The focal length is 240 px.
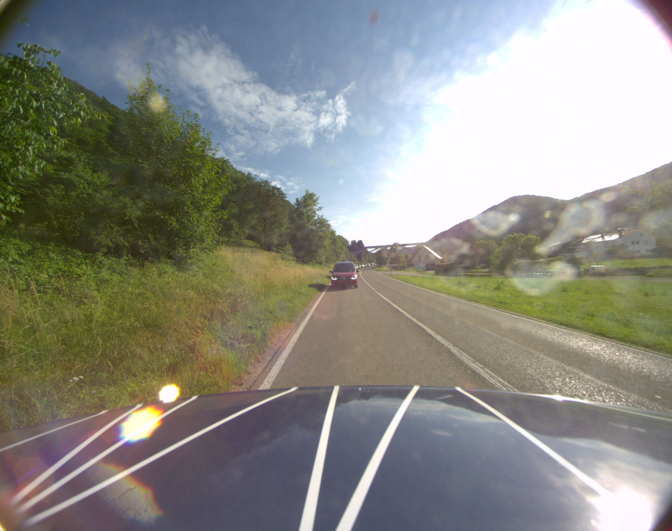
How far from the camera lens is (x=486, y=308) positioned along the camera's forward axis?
27.8ft

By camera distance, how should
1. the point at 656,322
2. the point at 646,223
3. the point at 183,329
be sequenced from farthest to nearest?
the point at 646,223
the point at 656,322
the point at 183,329

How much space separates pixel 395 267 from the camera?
61512 mm

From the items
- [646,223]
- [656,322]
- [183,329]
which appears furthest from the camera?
[646,223]

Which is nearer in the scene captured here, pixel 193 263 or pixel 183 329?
pixel 183 329

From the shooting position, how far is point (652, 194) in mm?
8303

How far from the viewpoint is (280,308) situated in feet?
24.7

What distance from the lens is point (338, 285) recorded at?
49.4ft

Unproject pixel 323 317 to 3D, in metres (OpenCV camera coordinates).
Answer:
(-0.46, 1.59, 7.65)

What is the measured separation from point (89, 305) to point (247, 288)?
190 inches

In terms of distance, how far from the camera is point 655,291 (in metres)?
15.1

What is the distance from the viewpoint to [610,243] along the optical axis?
255 feet

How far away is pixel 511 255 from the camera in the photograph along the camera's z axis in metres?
52.4

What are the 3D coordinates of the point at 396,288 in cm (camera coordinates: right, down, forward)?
(380, 131, 1529)

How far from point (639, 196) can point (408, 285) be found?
37.3ft

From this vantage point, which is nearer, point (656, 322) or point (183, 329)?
point (183, 329)

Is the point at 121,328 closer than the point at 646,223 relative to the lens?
Yes

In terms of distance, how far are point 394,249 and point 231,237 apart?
46.7 m

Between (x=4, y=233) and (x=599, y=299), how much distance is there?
2232cm

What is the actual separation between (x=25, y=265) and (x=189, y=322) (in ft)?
13.4

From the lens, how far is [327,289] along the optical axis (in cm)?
1604

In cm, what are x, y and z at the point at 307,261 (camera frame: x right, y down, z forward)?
(-524, -122, 4204)

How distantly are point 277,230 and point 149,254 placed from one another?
5329 centimetres
